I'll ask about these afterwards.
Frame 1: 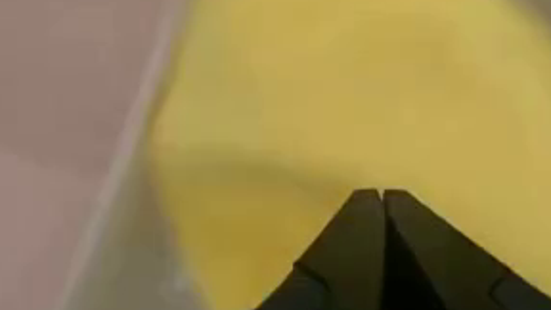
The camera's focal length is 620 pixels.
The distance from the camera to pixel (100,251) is 20.1 centimetres.
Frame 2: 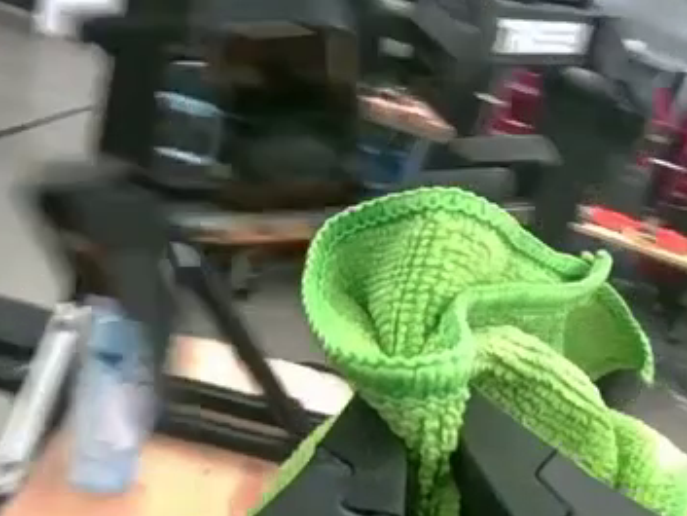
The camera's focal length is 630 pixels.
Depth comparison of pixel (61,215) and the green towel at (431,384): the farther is pixel (61,215).
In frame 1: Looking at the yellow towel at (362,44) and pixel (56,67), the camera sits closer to the yellow towel at (362,44).
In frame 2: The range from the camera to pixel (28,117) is 365.0 centimetres.
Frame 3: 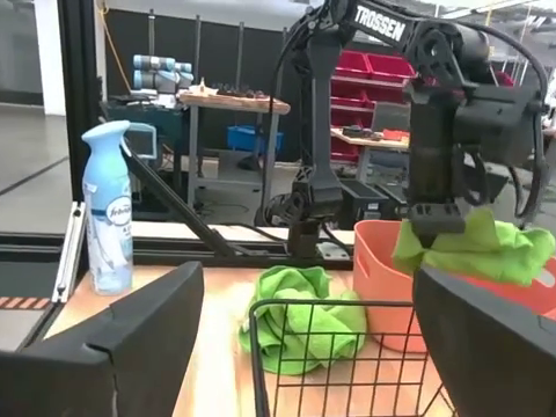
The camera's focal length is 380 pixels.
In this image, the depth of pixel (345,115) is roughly 377.7 centimetres.
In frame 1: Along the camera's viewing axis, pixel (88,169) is 20.6 centimetres out.
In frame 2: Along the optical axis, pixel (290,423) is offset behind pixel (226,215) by 34.4 centimetres.
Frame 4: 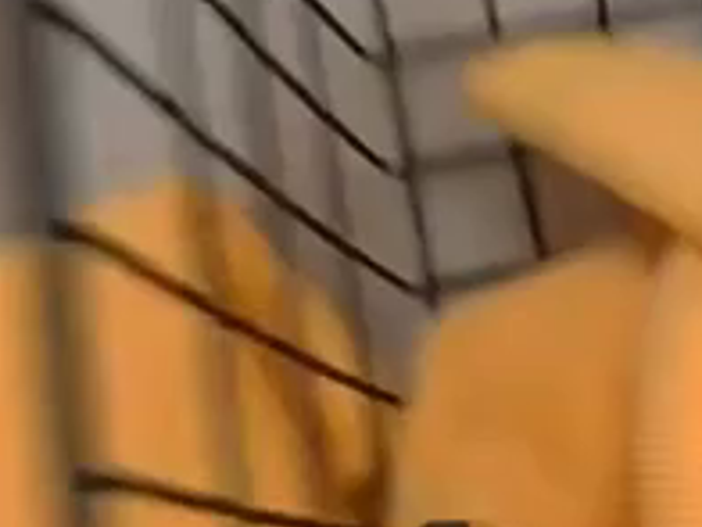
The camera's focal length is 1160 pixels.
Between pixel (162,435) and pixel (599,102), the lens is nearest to pixel (599,102).
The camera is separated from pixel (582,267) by 19.2 centimetres.
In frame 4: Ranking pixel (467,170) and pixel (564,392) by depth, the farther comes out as pixel (467,170).
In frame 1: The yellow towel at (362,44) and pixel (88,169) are 10.7 centimetres apart.
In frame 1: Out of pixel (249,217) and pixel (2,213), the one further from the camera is pixel (2,213).
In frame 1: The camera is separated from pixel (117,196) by 20.4 centimetres.
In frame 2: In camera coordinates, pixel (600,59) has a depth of 44.9 centimetres.
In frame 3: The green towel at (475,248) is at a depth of 41.7 centimetres.
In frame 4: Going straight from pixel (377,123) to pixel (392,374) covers 5.7 centimetres.
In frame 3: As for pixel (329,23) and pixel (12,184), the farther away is pixel (12,184).
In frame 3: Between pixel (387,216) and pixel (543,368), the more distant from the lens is pixel (387,216).
